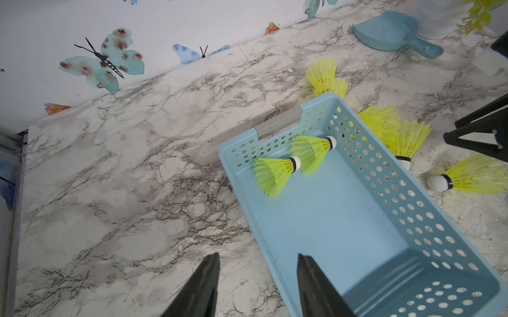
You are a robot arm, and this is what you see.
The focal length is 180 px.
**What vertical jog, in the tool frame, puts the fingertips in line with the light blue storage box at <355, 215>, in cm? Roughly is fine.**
down 12

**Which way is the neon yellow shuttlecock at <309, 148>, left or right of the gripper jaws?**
right

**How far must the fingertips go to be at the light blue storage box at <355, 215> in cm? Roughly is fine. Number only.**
25

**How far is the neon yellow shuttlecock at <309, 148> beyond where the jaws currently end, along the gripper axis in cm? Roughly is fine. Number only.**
21

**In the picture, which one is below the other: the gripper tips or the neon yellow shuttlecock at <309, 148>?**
the gripper tips

